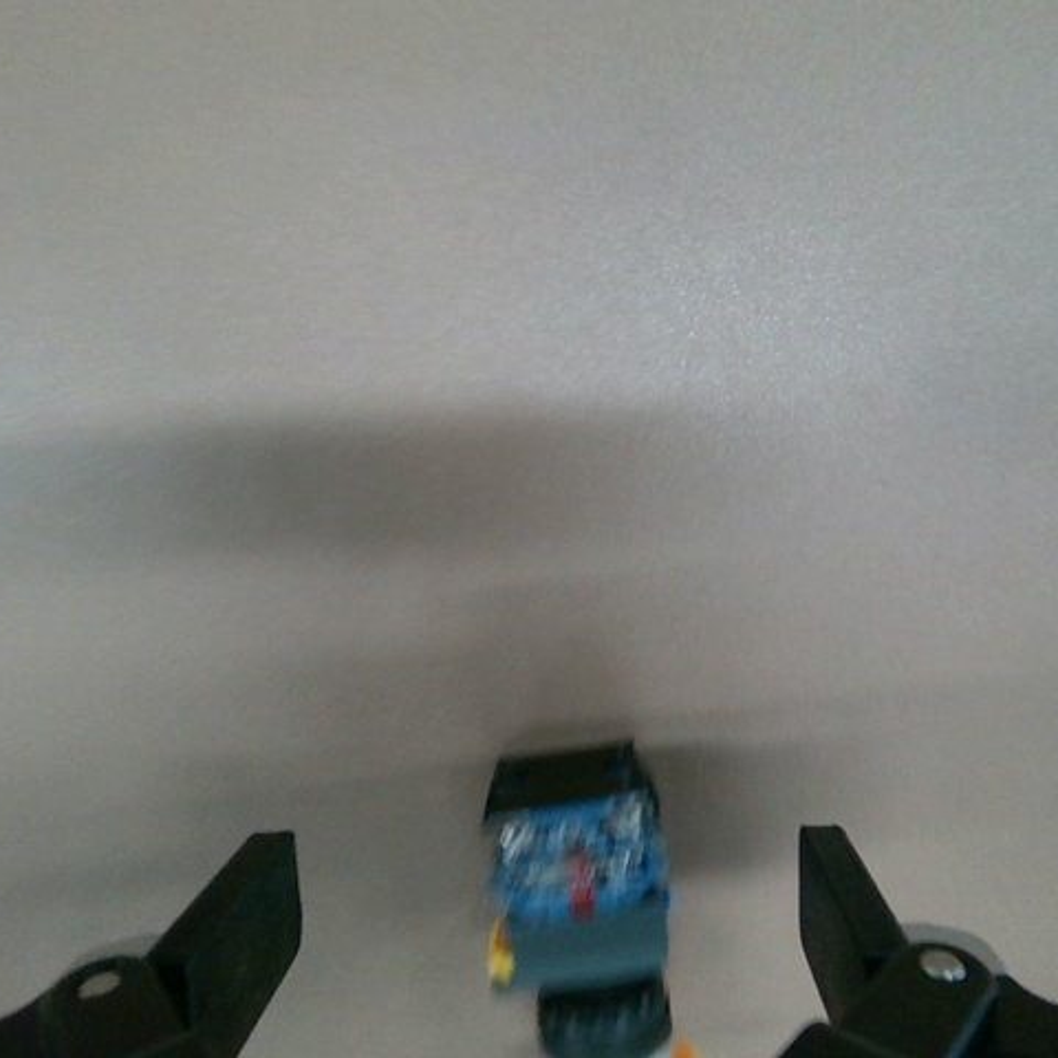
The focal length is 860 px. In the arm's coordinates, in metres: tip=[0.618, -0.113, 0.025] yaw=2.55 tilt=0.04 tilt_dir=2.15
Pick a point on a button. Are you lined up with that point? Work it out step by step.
Button: at (578, 882)
Where the gripper would land: (548, 842)
Offset right in the image ≈ 0.006 m
Offset up in the image ≈ -0.008 m
Image right, in the arm's axes = (cos(yaw), sin(yaw)) = (cos(2.55), sin(2.55)) = (-0.830, 0.558)
Image up, in the arm's axes = (-sin(yaw), cos(yaw)) = (-0.558, -0.830)
Move = offset right × image right + offset up × image up = 0.006 × (-0.830, 0.558) + (-0.008) × (-0.558, -0.830) = (-0.001, 0.010) m
Target = tip + move = (0.618, -0.113) + (-0.001, 0.010) = (0.617, -0.103) m
Length of the move = √((-0.001)² + 0.010²) = 0.010 m
Lined up (within 0.02 m)? 0.010 < 0.02, so yes
